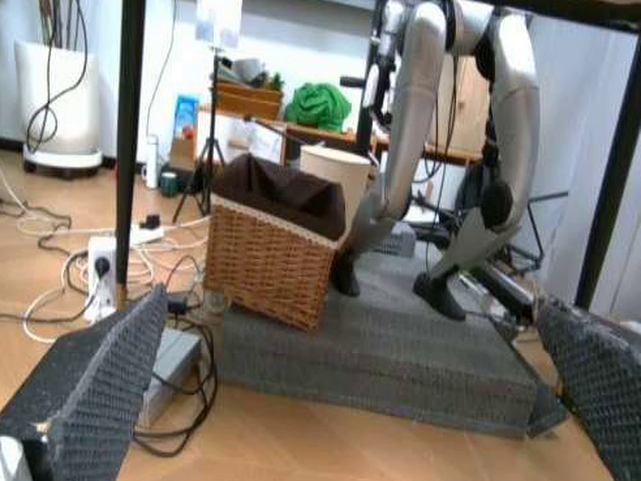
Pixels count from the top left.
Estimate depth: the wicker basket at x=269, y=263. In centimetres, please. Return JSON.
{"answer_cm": 100.4}
